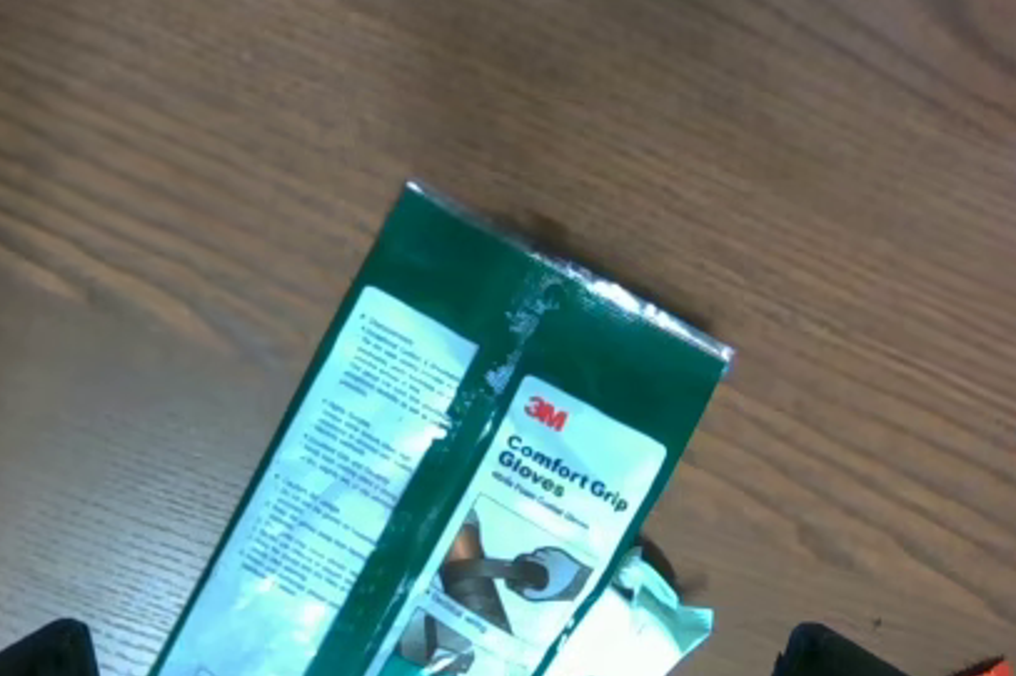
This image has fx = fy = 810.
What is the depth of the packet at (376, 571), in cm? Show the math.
Real size ≈ 12.9 cm
Edge pixels: (243, 501), (548, 661)
Apparent size = √((548 - 243)² + (661 - 501)²) = 344 px
Depth = focal length × real size / apparent size = 810 × 12.9 / 344 = 30.4 cm
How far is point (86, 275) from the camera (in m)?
0.31
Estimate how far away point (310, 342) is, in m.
0.32
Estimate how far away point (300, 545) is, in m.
0.31
